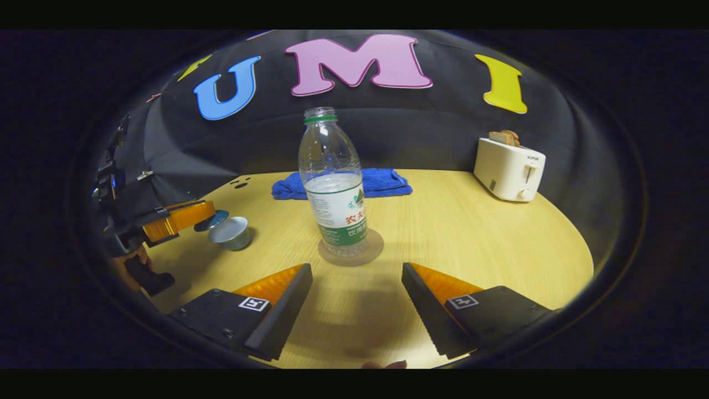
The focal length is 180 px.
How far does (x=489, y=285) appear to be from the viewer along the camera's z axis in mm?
156

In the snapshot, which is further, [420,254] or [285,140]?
[285,140]

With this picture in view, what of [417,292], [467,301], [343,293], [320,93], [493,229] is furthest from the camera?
[320,93]

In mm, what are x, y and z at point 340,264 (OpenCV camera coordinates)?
(-20, 93, 224)

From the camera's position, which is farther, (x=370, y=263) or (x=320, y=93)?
(x=320, y=93)

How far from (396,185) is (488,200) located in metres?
0.26

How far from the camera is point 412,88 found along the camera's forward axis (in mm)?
409

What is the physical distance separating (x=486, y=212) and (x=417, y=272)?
1.017ft

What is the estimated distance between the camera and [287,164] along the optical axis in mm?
577

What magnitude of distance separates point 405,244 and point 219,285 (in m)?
0.30

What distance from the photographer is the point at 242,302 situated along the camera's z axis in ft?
0.21

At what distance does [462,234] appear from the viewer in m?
0.26

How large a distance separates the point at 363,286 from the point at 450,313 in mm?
145

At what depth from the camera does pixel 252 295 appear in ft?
0.26

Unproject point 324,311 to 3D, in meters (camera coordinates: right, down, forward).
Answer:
(-0.034, 0.136, 0.159)

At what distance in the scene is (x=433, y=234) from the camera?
0.27 meters

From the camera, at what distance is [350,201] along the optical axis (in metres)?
0.19
